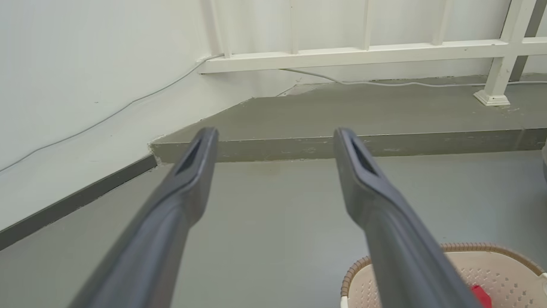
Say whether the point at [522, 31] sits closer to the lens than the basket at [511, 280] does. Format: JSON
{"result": false}
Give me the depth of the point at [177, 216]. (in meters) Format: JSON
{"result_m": 0.075}
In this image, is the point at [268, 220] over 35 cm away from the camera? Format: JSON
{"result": true}
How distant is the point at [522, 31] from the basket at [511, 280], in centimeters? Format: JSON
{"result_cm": 62.5}
